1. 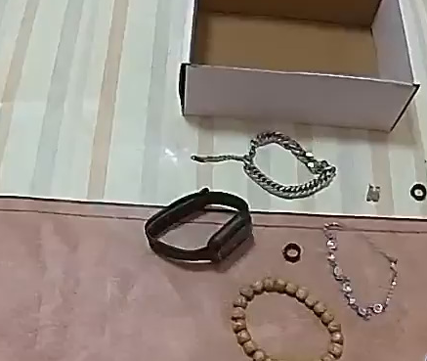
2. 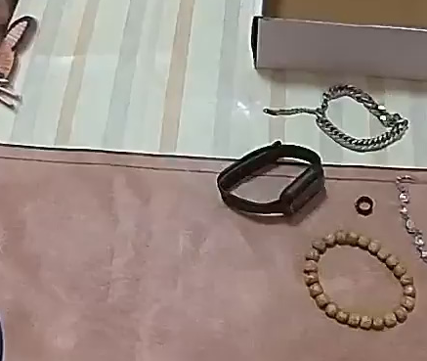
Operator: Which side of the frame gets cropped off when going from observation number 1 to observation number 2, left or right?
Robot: right
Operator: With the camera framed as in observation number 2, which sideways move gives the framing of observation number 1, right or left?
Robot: right
